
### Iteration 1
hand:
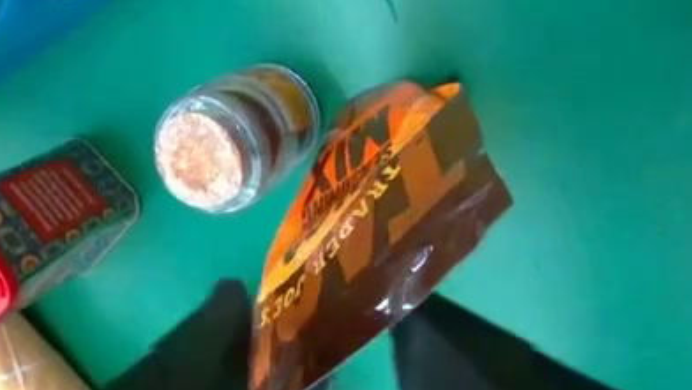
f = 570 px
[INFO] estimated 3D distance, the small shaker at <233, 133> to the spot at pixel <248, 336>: 0.094 metres
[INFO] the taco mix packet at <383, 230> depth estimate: 0.083 metres
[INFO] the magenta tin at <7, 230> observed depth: 0.187 metres
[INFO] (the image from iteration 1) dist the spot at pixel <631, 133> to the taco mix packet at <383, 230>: 0.133 metres

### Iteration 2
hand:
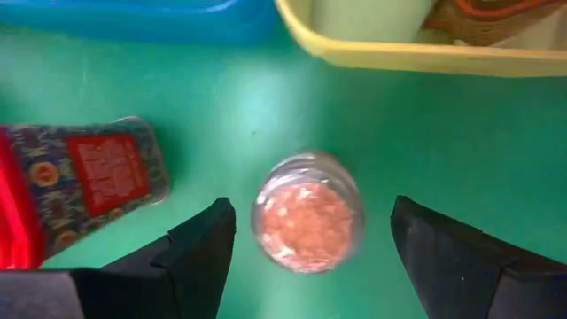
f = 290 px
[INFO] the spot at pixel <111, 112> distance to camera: 0.150 metres

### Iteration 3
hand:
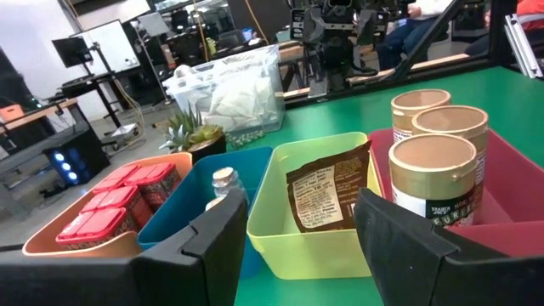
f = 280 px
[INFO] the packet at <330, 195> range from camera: 0.274 metres
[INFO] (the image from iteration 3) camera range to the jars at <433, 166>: 0.215 metres
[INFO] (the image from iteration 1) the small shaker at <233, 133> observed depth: 0.168 metres
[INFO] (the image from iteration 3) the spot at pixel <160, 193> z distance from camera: 0.410 metres
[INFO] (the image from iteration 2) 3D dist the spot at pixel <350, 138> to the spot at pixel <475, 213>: 0.072 metres
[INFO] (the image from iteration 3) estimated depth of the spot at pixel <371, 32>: 0.530 metres
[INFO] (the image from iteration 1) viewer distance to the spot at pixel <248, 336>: 0.085 metres
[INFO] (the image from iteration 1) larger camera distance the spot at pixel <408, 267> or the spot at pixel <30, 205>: the spot at pixel <30, 205>
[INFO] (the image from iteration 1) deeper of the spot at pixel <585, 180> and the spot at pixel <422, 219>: the spot at pixel <585, 180>
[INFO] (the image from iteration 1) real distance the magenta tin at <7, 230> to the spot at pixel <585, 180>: 0.195 metres
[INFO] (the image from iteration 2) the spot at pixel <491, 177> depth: 0.140 metres
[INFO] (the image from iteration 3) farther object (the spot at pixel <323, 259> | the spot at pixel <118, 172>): the spot at pixel <118, 172>
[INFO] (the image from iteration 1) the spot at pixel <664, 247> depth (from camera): 0.194 metres
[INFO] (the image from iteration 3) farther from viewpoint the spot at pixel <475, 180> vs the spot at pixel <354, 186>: the spot at pixel <354, 186>
